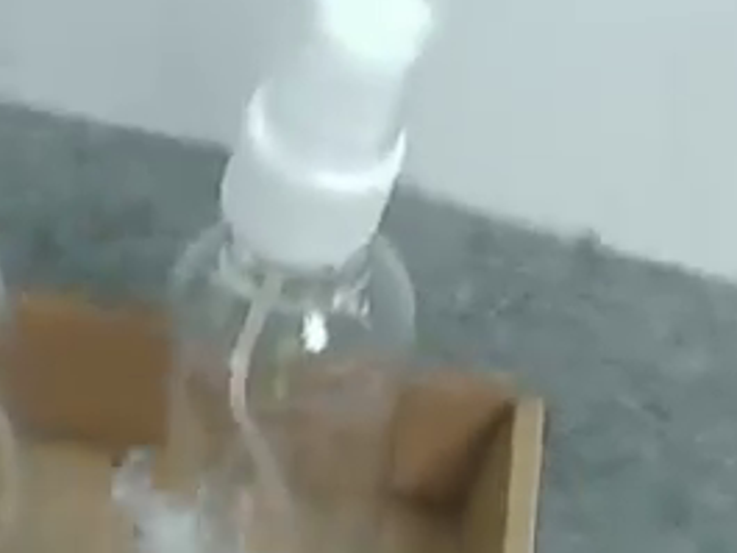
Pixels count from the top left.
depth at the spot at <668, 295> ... 338 mm.
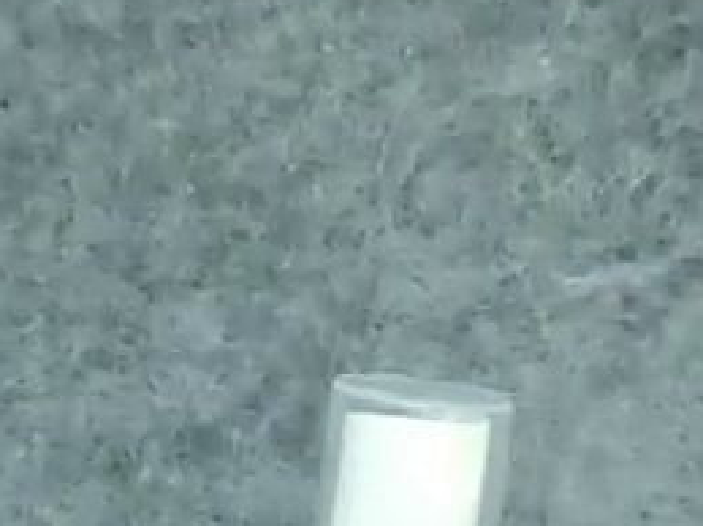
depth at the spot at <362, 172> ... 142 mm.
